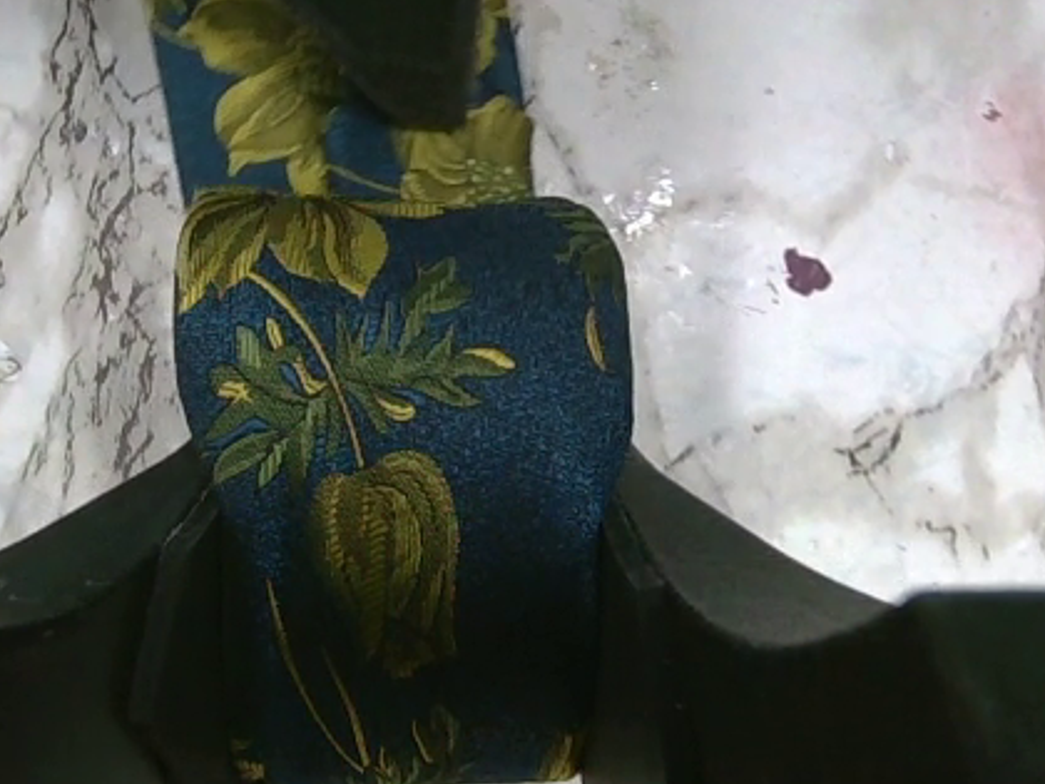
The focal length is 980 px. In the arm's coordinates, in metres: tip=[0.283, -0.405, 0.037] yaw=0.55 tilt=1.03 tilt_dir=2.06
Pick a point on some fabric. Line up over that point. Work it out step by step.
Fabric: pixel (406, 352)
Spot straight below the gripper: (430, 418)
Gap right in the image: about -0.005 m
Gap up in the image: about 0.005 m
Image right, in the arm's axes = (cos(yaw), sin(yaw)) = (cos(0.55), sin(0.55)) = (0.853, 0.523)
Image up, in the arm's axes = (-sin(yaw), cos(yaw)) = (-0.523, 0.853)
Move = gap right * image right + gap up * image up = -0.005 * (0.853, 0.523) + 0.005 * (-0.523, 0.853) = (-0.007, 0.002) m
Target = tip + move = (0.283, -0.405) + (-0.007, 0.002) = (0.276, -0.403) m
Distance to move = sqrt((-0.007)^2 + 0.002^2) = 0.007 m
Already lined up (within 0.02 m)? 0.007 < 0.02, so yes
